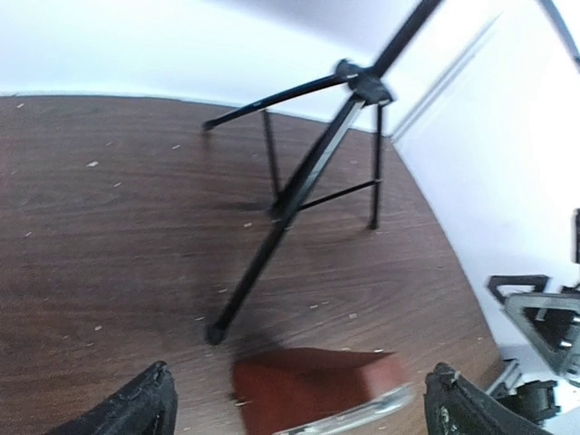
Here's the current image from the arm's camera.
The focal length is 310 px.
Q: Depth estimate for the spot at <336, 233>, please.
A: approximately 522 mm
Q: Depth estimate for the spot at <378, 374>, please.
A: approximately 180 mm
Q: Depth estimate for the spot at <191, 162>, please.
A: approximately 460 mm
